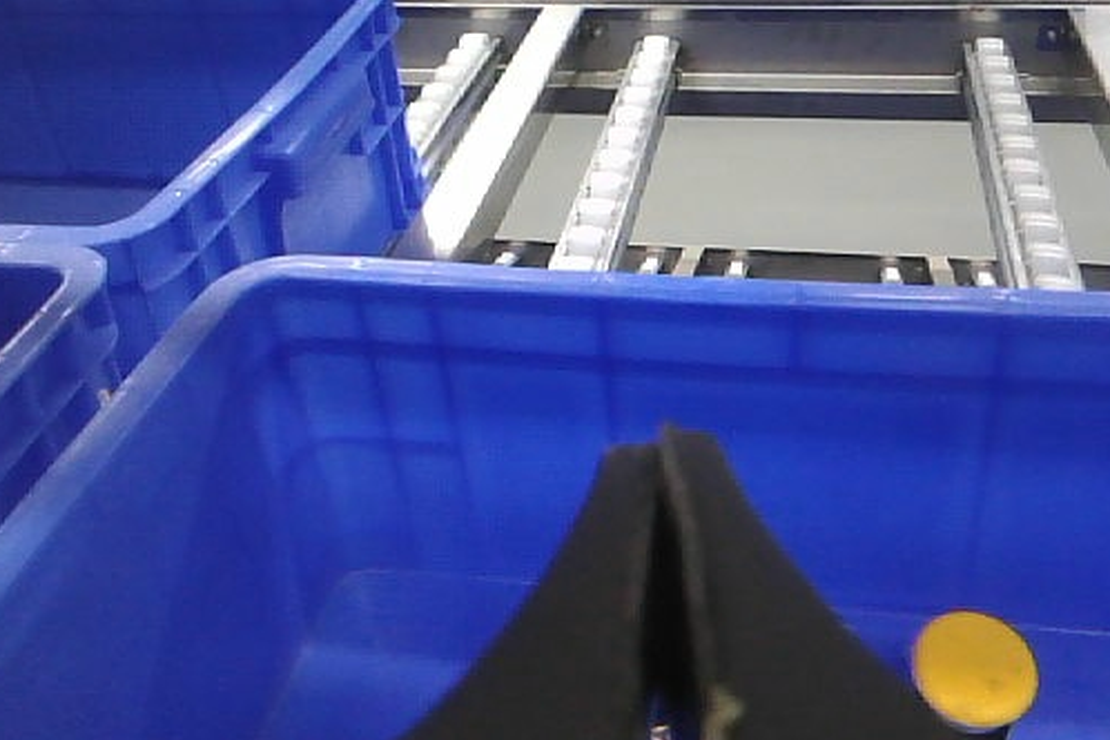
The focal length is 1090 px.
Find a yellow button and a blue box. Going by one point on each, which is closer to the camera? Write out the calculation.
Yellow button: pixel (975, 669), depth ≈ 35.1 cm
Blue box: pixel (25, 330), depth ≈ 38.7 cm
Comparison: 35.1 < 38.7
Answer: yellow button
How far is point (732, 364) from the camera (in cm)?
39.9
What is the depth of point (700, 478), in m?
0.102
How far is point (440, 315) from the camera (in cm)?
40.9
